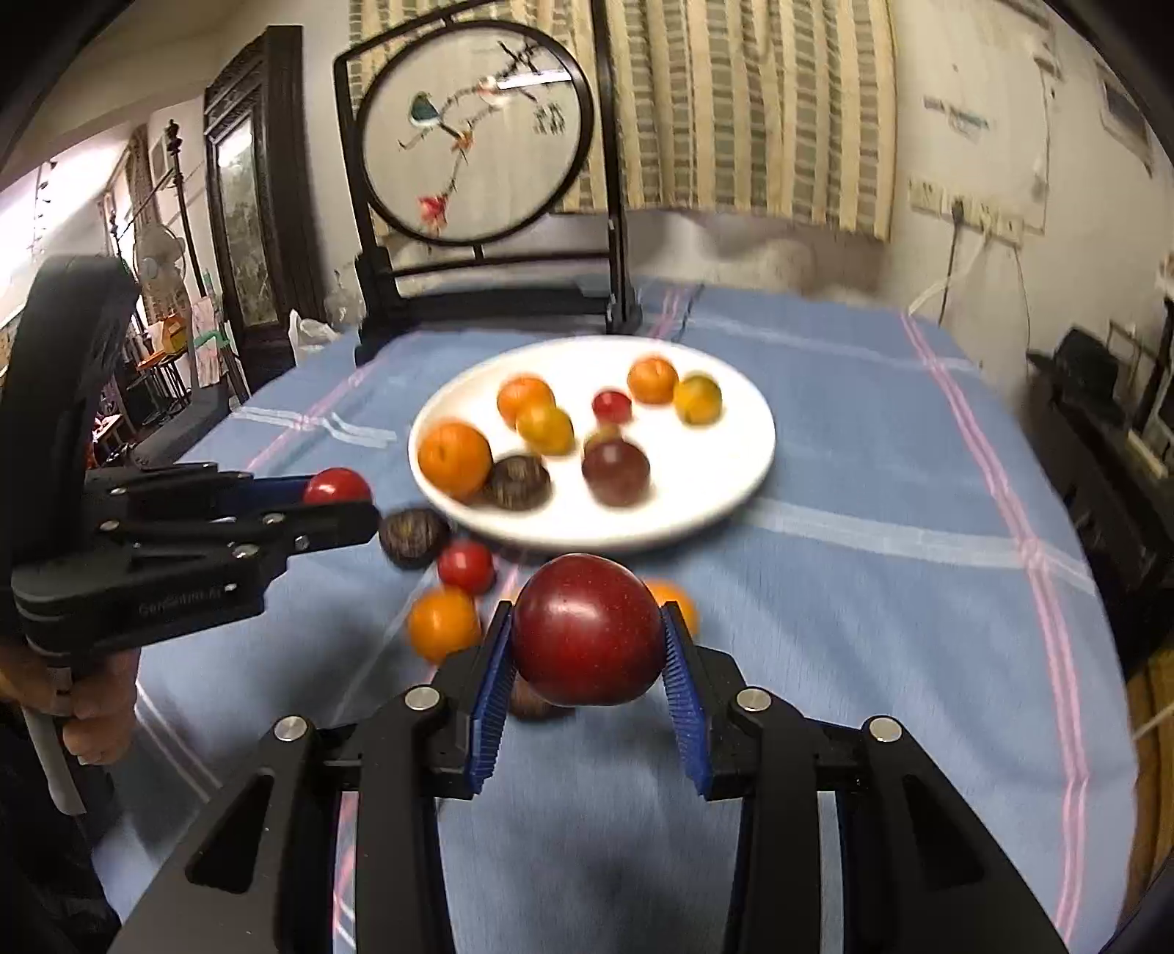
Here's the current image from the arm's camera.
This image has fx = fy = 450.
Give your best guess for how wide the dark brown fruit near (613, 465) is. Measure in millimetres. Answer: about 39 millimetres
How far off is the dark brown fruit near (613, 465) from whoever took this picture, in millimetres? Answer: about 255 millimetres
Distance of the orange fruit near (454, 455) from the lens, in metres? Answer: about 0.25 metres
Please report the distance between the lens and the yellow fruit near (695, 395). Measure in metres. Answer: about 0.32 metres
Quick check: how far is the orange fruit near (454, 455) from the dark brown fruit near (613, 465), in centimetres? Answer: about 9 centimetres
